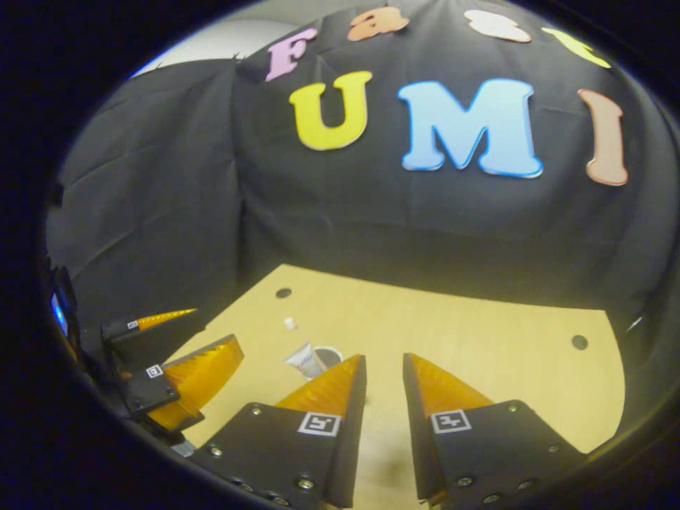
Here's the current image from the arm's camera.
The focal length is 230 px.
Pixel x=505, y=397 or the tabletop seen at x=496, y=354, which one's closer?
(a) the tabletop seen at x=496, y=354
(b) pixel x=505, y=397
(b)
